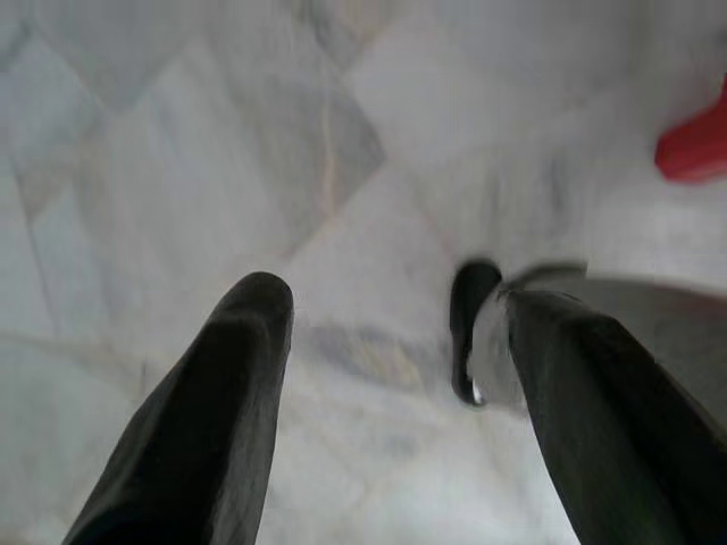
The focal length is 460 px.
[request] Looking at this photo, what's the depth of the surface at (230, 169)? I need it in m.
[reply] approx. 0.675 m
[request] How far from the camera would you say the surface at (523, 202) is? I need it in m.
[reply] approx. 0.625 m
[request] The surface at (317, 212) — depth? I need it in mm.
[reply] approx. 659 mm
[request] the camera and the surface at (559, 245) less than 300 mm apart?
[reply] no
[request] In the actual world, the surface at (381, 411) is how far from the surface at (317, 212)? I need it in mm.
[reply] approx. 295 mm
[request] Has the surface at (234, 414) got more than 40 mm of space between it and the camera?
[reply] yes
